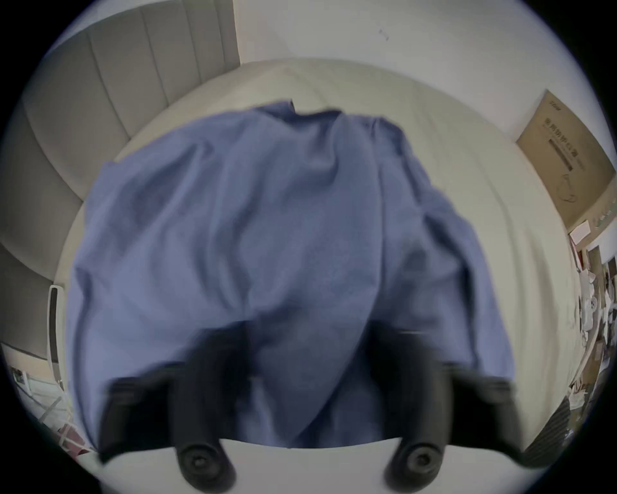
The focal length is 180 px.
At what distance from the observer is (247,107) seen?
0.627 ft

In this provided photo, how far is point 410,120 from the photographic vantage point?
19.7 centimetres

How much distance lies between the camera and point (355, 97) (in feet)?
0.709

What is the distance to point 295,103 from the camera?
19.3 centimetres

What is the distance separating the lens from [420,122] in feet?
0.656

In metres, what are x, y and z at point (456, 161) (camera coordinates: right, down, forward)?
(0.184, -0.108, 0.163)

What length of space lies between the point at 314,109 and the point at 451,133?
235mm

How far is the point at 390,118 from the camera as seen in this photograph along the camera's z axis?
0.190 m

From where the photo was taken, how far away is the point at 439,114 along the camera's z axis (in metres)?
0.245

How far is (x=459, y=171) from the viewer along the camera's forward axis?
15.4 centimetres

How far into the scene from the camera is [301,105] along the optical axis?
0.190 metres

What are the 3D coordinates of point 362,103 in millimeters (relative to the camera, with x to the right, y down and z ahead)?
(77, -210, 205)

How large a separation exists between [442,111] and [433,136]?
0.221 metres

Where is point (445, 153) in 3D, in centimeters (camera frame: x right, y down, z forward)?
(17.2, -11.9, 16.8)
